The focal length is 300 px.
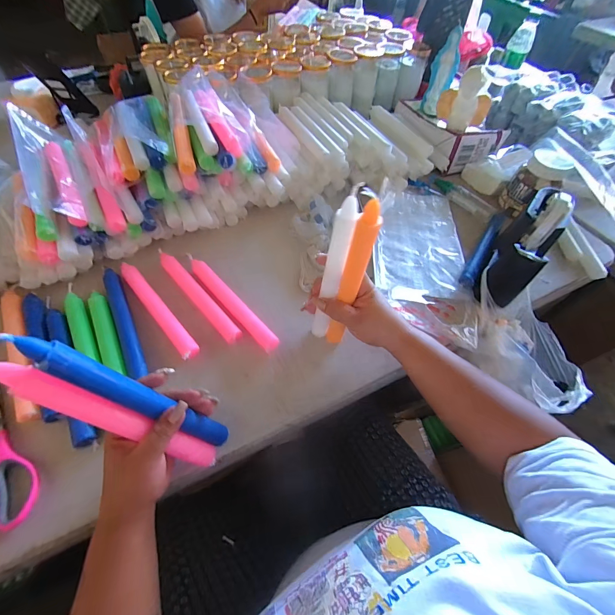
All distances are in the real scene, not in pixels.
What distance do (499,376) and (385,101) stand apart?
756 millimetres

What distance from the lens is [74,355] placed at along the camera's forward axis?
0.753ft

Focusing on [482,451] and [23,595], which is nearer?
[482,451]

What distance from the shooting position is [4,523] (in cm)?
29.1

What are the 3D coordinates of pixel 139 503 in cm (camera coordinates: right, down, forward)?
(-15.1, 17.8, 26.9)

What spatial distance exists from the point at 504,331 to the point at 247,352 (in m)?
0.372

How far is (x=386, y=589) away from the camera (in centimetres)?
19.3

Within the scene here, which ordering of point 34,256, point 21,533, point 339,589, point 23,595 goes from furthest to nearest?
point 23,595
point 34,256
point 21,533
point 339,589

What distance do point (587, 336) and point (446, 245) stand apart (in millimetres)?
1063

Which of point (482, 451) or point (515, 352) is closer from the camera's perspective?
point (482, 451)

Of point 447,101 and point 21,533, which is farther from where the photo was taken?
point 447,101

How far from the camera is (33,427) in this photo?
1.118ft

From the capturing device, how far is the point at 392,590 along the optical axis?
0.189 meters

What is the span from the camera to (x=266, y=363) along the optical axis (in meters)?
0.393

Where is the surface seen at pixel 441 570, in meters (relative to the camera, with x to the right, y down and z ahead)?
(0.084, 0.165, 0.187)

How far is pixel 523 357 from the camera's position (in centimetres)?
42.7

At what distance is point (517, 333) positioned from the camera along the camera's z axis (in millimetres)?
463

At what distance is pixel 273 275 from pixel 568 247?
0.525m

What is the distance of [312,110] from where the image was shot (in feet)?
2.020

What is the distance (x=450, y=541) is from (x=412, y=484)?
0.252m

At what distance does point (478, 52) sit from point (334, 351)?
4.059 feet

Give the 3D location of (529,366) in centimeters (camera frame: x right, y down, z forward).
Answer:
(31.5, 8.3, 42.4)

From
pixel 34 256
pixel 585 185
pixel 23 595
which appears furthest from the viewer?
pixel 23 595
